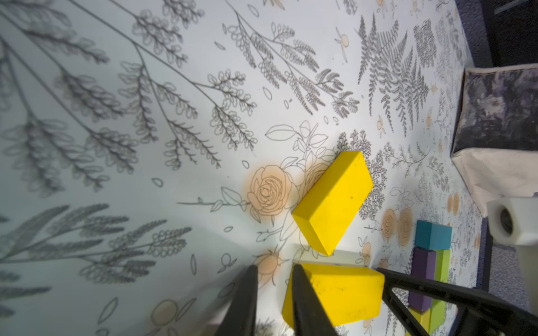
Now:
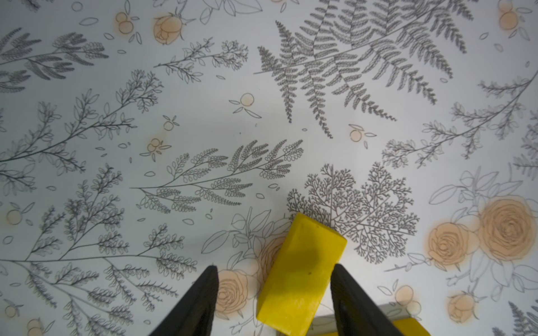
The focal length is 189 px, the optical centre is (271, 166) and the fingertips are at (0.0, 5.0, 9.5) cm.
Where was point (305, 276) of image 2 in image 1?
[347, 198]
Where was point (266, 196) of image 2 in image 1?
[329, 123]
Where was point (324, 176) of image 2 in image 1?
[360, 138]
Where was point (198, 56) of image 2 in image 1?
out of view
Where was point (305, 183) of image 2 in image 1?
[351, 133]
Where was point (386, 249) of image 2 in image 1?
[368, 212]
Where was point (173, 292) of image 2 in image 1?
[215, 159]
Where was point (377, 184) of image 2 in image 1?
[377, 164]
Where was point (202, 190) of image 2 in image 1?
[291, 76]
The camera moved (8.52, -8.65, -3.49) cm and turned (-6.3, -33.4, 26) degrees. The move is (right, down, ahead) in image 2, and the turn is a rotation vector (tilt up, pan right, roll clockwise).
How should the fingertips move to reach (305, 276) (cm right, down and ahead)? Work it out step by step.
Match in image 1: (347, 198)
Lens distortion: small
Corrected for the turn = (347, 198) rotated by (6.3, 33.4, -26) degrees = (546, 95)
Shift in x = 546 − 305 = 241 px
Pixels from centre = 546 − 271 = 275 px
Depth = (focal length × move right − pixels from centre × move ahead) ÷ shift = (189 × 8.52 − 275 × (-3.49)) ÷ 241 = (1610.28 − (-959.75)) ÷ 241 = 2570.03 ÷ 241 = 10.7 cm
Right of the camera ≈ 1.9 cm
Down from the camera ≈ 5.8 cm
From the fingertips = (right, down, depth) − fingertips = (1.9, 5.8, 10.7) − (0.0, 5.0, 9.5) = (1.9, 0.8, 1.2) cm
Is that point where the fingertips would close? maybe
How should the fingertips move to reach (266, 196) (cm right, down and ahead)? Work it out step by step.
Match in image 1: (329, 123)
Lens distortion: small
Corrected for the turn = (329, 123) rotated by (6.3, 33.4, -26) degrees = (450, 11)
Shift in y = 11 − 196 = -185 px
Pixels from centre = 11 − 166 = -155 px
Depth = (focal length × move down − pixels from centre × move ahead) ÷ shift = (189 × (-8.65) − (-155) × (-3.49)) ÷ (-185) = (-1634.85 − 540.95) ÷ (-185) = -2175.8 ÷ (-185) = 11.8 cm
Right of the camera ≈ -0.3 cm
Down from the camera ≈ 1.7 cm
From the fingertips = (right, down, depth) − fingertips = (-0.3, 1.7, 11.8) − (0.0, 5.0, 9.5) = (-0.3, -3.3, 2.3) cm
Is that point where the fingertips would close? no
